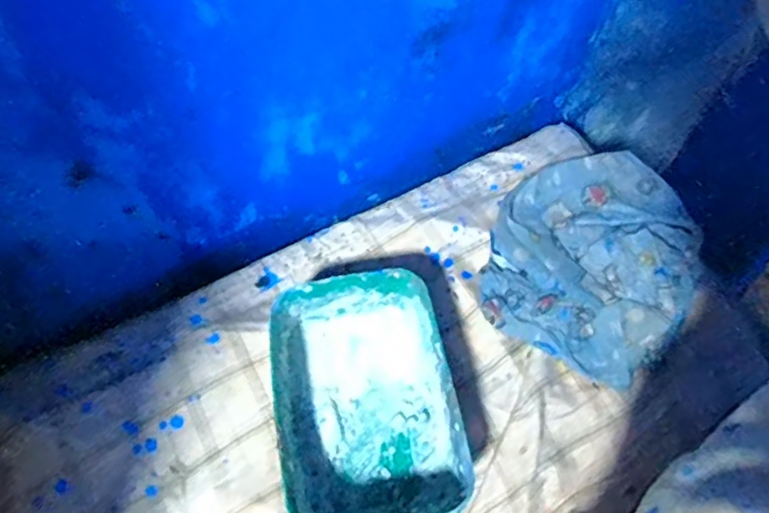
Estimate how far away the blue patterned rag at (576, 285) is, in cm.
62.4
